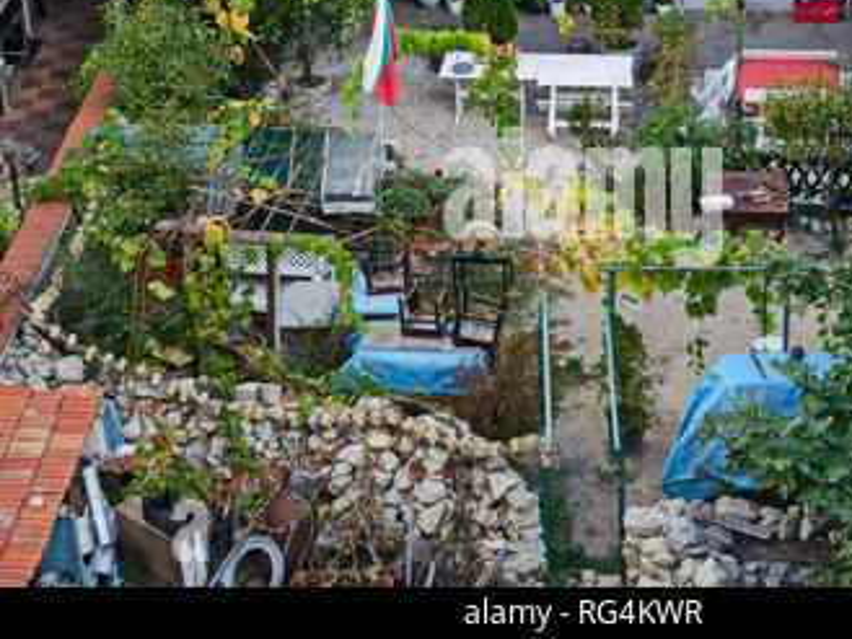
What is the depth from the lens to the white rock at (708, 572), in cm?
1358.2
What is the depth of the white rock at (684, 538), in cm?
1408.6
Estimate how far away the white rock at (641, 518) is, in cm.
1431.2
